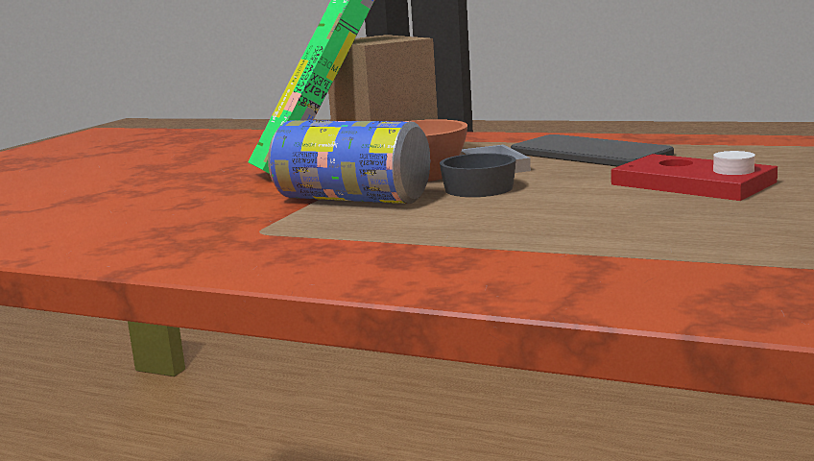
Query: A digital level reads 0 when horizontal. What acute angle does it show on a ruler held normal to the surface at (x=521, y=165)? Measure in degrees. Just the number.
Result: 0
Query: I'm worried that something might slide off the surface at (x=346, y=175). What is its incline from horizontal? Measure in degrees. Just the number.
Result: 82
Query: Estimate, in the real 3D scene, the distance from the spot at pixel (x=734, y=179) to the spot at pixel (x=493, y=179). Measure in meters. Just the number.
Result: 0.19
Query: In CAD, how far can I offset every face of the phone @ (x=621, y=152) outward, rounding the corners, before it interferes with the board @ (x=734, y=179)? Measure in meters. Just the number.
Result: 0.01
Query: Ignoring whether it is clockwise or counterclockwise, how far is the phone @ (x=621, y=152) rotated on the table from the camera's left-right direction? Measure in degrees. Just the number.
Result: 46
